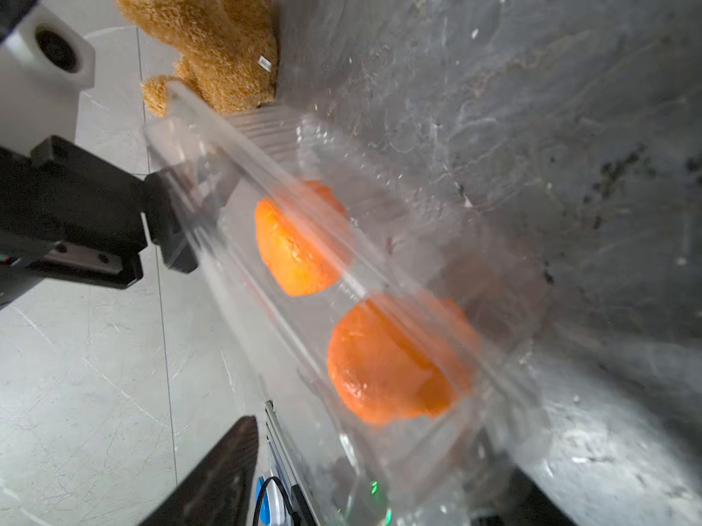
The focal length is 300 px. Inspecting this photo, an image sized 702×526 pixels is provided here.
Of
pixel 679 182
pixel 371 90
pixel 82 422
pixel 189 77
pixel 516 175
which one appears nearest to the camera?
pixel 679 182

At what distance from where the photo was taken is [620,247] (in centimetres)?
8.6

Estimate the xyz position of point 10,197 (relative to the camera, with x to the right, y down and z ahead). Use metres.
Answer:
(-0.144, -0.026, 0.129)

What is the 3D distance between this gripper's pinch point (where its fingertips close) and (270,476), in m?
0.495

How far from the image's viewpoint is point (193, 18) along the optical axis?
0.286 m

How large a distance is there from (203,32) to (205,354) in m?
0.488

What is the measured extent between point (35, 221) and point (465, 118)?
0.637 ft

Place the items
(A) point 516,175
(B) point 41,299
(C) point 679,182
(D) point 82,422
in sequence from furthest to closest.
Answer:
1. (D) point 82,422
2. (B) point 41,299
3. (A) point 516,175
4. (C) point 679,182

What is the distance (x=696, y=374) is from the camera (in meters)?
0.074

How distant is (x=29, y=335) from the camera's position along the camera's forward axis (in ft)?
1.521

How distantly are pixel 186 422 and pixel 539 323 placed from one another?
2.146 feet

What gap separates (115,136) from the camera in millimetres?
492

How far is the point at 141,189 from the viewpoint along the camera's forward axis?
195mm

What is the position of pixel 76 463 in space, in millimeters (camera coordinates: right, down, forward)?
(-453, 311, 501)

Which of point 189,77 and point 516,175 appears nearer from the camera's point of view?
point 516,175

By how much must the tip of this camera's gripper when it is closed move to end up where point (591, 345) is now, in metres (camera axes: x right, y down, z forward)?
(0.076, -0.025, 0.000)

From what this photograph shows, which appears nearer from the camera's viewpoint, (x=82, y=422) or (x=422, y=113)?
(x=422, y=113)

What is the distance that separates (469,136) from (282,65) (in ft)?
1.053

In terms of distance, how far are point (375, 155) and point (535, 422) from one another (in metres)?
0.163

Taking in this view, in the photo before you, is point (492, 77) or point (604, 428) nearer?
point (604, 428)

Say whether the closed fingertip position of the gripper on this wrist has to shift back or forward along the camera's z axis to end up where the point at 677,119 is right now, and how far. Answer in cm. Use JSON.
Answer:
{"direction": "back", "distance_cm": 2.1}

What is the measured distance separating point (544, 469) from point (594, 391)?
39 mm

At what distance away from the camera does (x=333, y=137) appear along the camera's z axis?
0.828 feet

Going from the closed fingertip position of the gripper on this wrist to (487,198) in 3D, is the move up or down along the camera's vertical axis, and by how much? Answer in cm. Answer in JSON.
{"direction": "up", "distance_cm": 7.7}

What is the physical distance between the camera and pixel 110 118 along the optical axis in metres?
0.488

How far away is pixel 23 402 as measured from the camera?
467 millimetres

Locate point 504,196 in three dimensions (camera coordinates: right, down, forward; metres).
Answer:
(0.063, -0.025, 0.119)
